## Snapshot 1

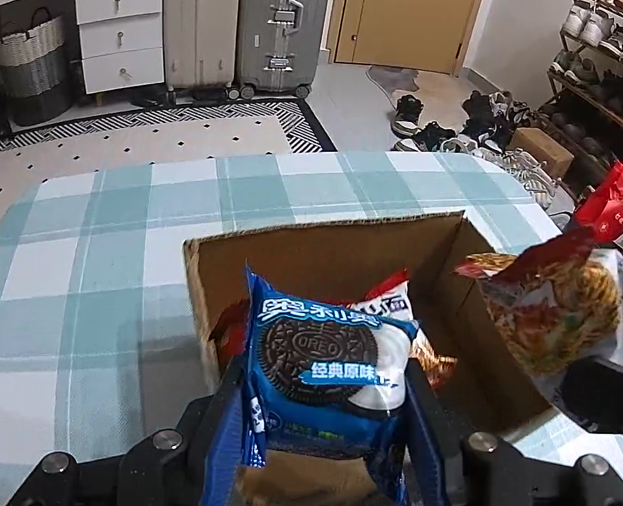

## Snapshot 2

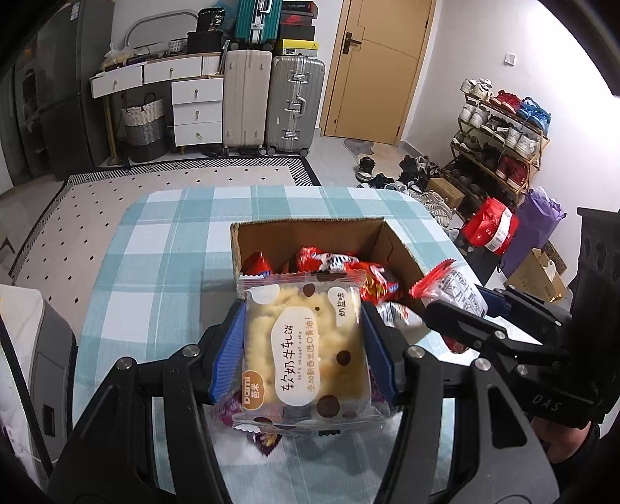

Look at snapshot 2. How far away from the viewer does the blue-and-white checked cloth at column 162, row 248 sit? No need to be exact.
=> roughly 34 cm
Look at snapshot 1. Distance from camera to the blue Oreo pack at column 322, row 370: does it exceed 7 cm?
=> yes
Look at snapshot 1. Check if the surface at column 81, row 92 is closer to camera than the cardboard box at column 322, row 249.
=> no
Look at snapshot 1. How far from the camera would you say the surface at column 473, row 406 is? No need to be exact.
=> roughly 26 cm
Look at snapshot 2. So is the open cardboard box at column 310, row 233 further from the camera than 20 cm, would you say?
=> yes
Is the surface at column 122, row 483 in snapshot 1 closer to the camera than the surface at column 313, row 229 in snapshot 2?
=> yes
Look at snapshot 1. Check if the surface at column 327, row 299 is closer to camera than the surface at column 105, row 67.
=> yes
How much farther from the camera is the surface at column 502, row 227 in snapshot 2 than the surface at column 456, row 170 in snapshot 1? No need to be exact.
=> 24 cm
